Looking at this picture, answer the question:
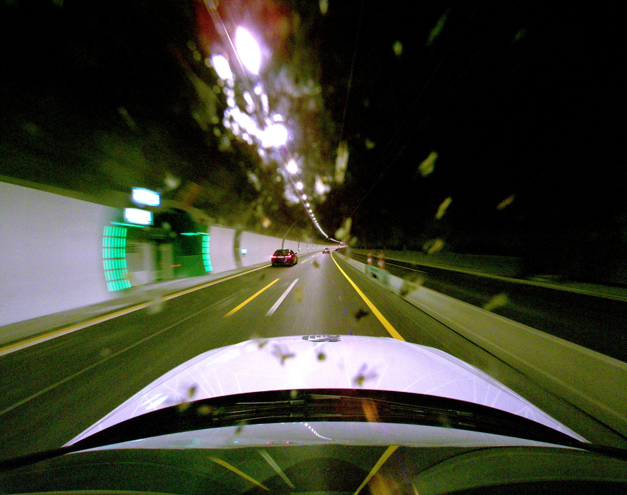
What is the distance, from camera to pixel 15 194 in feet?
17.0

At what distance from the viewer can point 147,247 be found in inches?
431

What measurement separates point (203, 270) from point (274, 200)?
409 inches

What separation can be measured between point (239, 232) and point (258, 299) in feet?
43.0

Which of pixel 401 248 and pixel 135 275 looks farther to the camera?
pixel 401 248

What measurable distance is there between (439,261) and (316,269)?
34.3ft

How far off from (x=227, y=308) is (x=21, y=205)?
16.8 ft

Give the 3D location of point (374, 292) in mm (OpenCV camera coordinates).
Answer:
(1891, 1538, 7873)

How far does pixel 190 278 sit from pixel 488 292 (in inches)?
527

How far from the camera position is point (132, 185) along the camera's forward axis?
791 centimetres

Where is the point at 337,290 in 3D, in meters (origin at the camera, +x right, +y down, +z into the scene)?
(0.71, 1.57, 8.46)

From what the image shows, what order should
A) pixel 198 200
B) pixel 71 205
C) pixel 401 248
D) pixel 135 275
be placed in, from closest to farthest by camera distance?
pixel 71 205 < pixel 135 275 < pixel 198 200 < pixel 401 248

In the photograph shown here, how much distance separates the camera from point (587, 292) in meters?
7.29

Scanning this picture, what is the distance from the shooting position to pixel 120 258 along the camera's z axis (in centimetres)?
806

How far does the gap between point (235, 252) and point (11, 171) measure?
45.8 feet

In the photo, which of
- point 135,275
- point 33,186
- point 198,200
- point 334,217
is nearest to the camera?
point 33,186

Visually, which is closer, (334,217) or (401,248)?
(401,248)

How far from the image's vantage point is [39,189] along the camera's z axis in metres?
5.62

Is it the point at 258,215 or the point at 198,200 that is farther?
the point at 258,215

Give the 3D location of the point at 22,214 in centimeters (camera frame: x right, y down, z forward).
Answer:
(-681, -73, 540)

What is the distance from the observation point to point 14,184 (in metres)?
5.15

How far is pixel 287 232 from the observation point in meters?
39.0

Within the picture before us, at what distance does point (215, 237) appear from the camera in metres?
15.2
